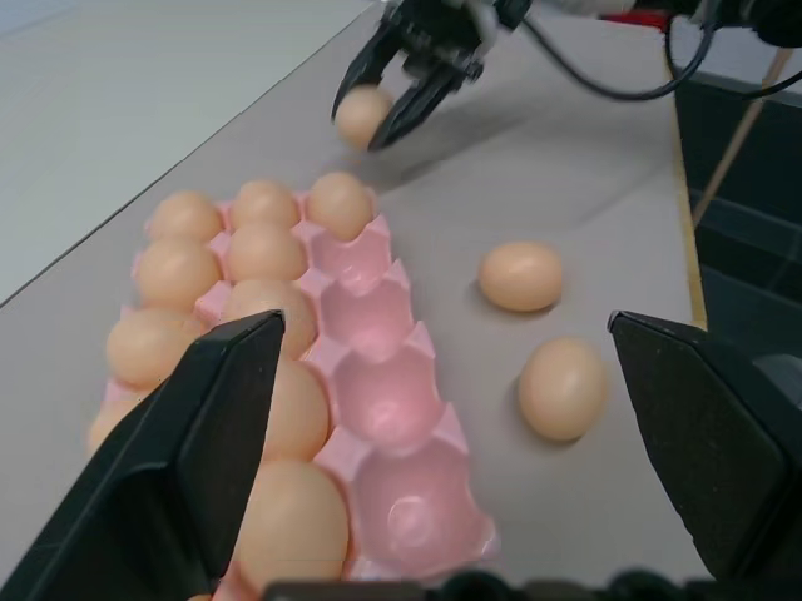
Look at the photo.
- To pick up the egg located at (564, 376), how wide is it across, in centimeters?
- Best guess: 3.7 cm.
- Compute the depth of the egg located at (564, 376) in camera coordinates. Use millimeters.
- 204 mm, roughly.
